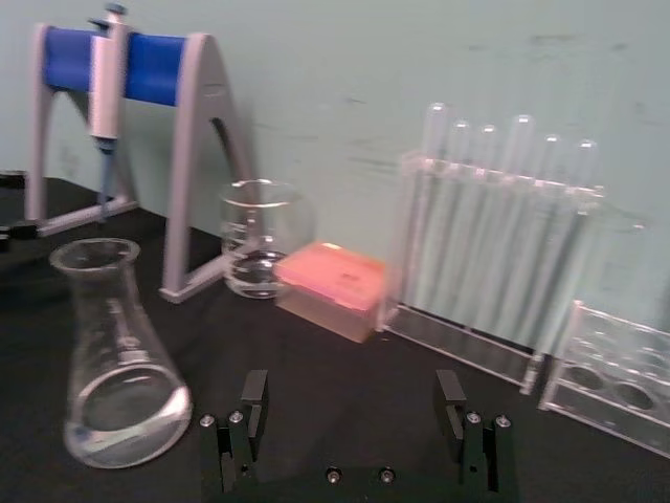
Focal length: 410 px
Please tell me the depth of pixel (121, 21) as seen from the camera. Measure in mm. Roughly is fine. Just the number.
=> 432
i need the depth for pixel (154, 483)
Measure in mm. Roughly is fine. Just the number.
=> 275
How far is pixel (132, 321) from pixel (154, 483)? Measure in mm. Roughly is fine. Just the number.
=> 112
